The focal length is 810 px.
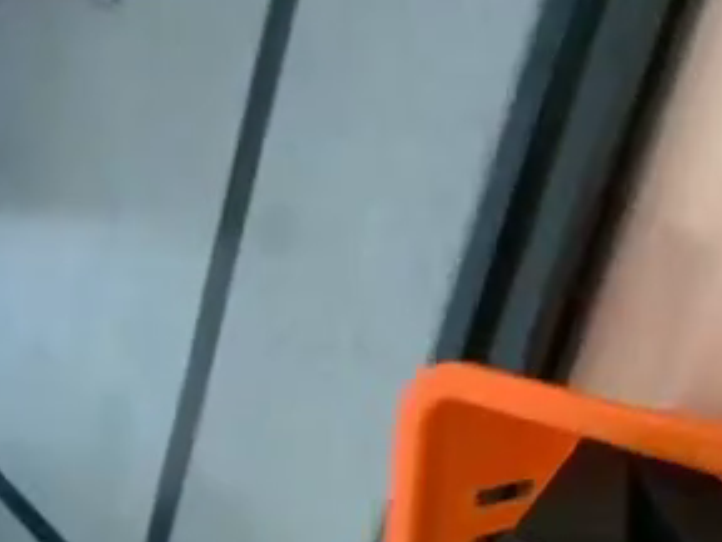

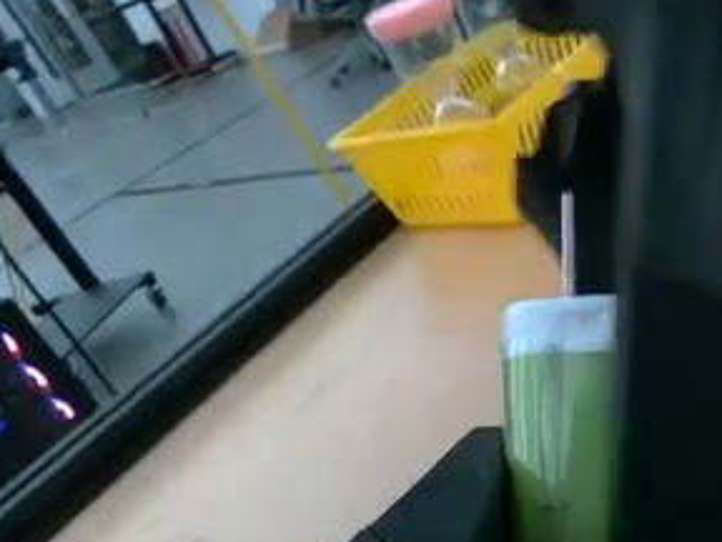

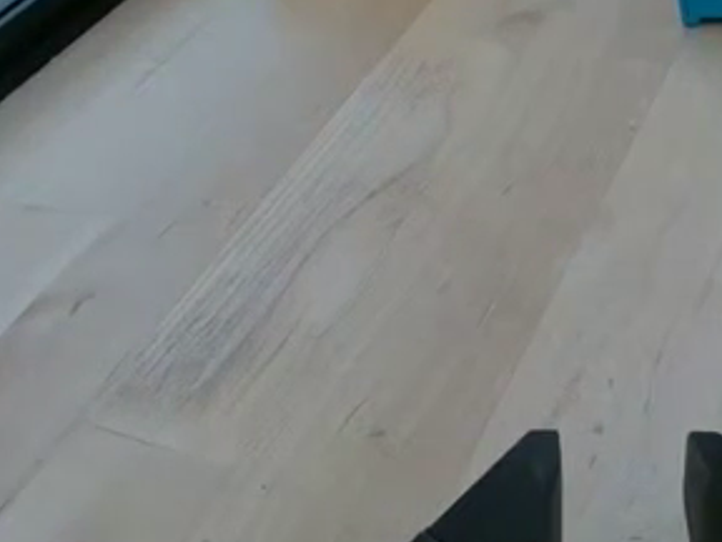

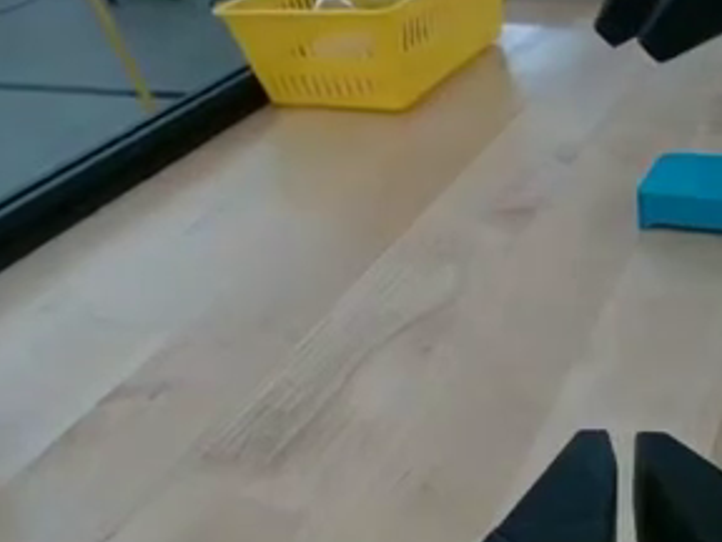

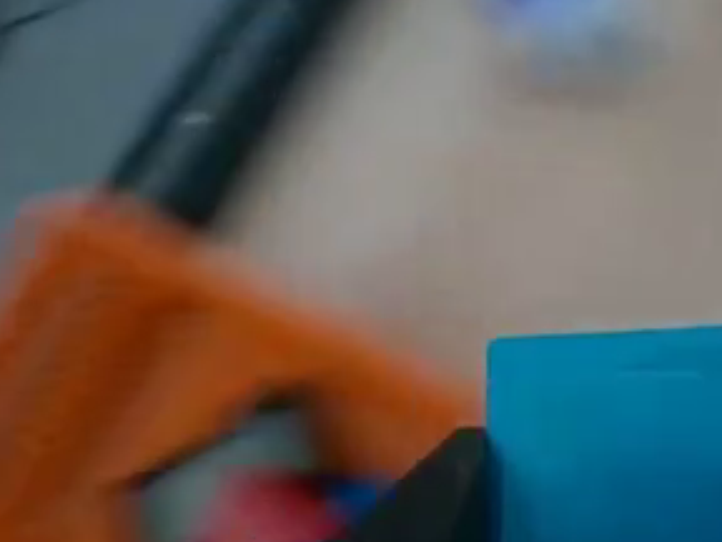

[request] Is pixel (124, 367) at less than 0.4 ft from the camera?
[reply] no
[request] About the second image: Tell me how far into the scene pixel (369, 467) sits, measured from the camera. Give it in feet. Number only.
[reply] 0.9
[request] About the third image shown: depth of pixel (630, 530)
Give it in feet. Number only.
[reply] 0.4
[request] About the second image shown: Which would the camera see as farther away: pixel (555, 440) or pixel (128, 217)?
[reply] pixel (128, 217)
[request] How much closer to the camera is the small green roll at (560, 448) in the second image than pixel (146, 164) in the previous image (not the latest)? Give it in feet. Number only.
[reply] 1.1
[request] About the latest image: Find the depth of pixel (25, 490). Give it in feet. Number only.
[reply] 0.8
